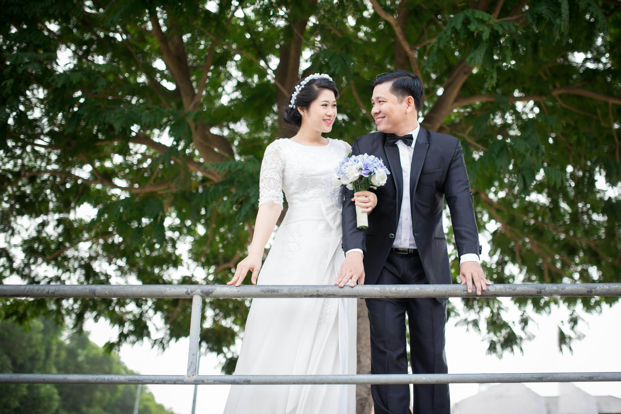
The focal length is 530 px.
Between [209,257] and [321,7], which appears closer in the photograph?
[321,7]

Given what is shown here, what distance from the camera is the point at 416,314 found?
278 cm

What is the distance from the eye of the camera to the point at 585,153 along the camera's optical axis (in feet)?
22.8

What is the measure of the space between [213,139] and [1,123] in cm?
235

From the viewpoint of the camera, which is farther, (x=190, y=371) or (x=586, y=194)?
(x=586, y=194)

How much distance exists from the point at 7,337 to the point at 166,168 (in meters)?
23.6

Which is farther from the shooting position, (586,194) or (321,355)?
(586,194)

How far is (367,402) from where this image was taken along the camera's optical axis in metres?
5.40

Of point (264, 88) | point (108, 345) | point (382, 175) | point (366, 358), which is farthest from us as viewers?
point (108, 345)

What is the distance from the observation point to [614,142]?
6.65 meters

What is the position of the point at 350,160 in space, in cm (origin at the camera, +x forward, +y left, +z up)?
(292, -22, 26)

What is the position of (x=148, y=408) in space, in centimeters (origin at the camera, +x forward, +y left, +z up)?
(4397, 1346, -1674)

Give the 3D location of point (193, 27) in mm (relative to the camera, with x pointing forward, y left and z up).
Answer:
(5852, 1295, 1992)

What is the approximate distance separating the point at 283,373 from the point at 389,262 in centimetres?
93

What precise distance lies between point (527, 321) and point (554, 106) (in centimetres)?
371

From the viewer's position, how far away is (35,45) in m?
5.40

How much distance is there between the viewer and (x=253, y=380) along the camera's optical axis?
2.17m

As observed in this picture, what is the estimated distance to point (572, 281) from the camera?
8.47 metres

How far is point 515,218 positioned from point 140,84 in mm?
6033

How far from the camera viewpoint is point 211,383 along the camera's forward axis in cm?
219

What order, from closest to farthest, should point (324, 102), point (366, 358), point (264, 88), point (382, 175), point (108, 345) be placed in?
point (382, 175), point (324, 102), point (366, 358), point (264, 88), point (108, 345)

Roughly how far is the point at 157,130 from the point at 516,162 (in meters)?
5.41

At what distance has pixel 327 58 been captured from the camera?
16.9 feet
